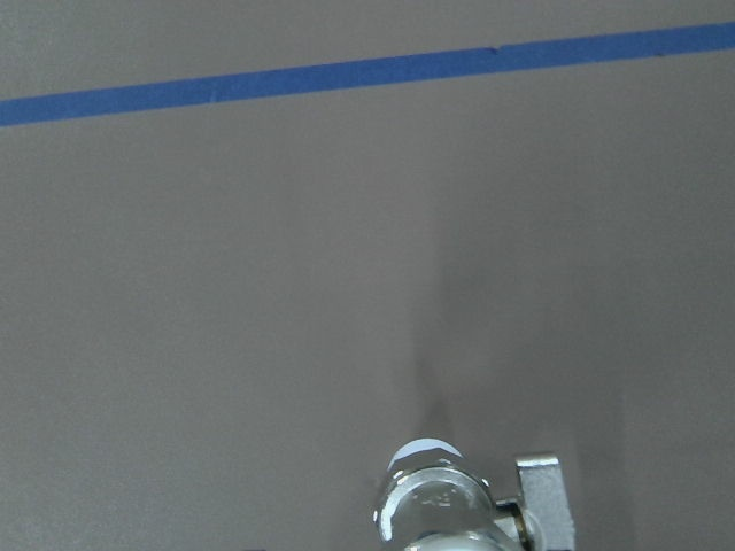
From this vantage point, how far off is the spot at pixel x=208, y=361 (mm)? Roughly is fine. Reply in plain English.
Looks like 229mm.

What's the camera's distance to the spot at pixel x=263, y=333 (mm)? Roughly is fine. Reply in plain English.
It's roughly 228mm from the lens.

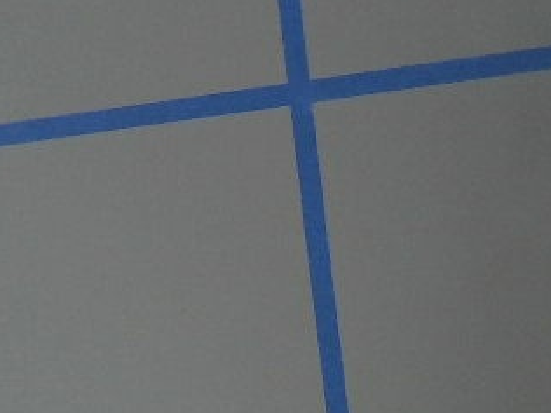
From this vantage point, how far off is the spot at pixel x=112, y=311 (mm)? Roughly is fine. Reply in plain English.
Looks like 378mm.

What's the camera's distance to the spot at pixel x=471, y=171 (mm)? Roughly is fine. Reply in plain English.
It's roughly 373mm from the lens.

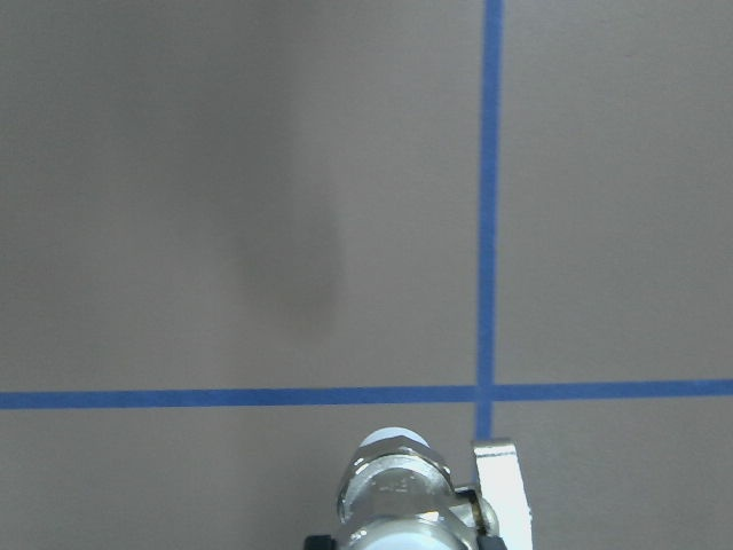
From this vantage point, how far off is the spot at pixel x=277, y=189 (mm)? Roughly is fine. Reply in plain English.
Looks like 308mm.

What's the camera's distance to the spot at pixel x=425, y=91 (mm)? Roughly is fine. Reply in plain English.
It's roughly 306mm from the lens.

